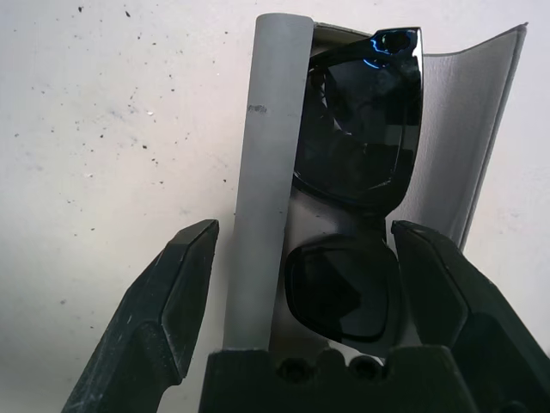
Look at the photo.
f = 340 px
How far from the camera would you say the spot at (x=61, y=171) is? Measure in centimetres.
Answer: Estimated at 15.3 centimetres.
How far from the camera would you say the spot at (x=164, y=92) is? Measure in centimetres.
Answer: The depth is 14.6 centimetres.
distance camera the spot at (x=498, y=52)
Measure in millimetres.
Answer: The spot at (x=498, y=52) sits about 108 millimetres away.
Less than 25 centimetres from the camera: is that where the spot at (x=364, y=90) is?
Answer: Yes.
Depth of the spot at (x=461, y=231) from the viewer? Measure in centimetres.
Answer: Approximately 11.6 centimetres.
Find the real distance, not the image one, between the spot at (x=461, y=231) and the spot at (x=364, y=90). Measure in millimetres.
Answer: 60 millimetres
